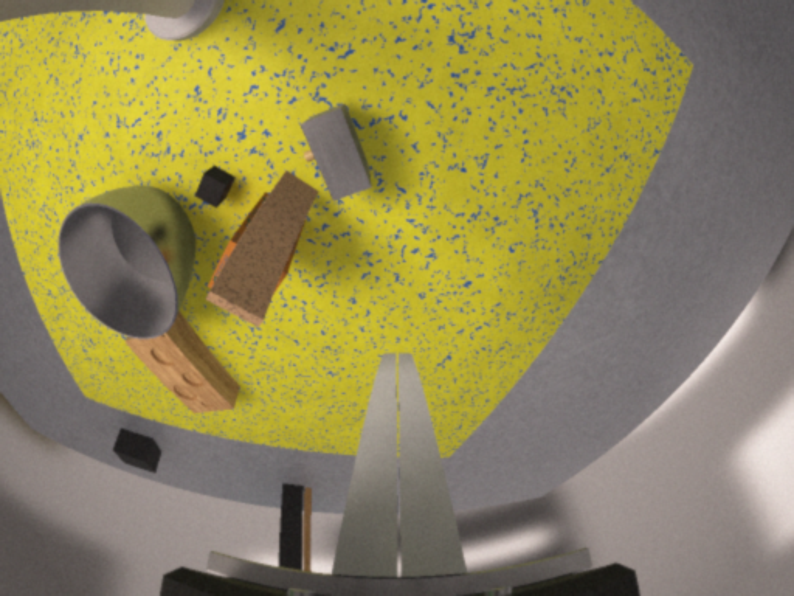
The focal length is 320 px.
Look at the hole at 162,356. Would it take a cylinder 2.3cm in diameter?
yes
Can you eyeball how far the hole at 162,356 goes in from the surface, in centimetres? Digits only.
0.8
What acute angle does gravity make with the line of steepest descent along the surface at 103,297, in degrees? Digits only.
8
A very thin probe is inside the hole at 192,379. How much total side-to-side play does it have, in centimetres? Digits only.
3.9
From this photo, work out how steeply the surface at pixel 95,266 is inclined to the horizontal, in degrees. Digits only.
78
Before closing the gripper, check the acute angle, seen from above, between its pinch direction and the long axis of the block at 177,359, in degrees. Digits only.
78
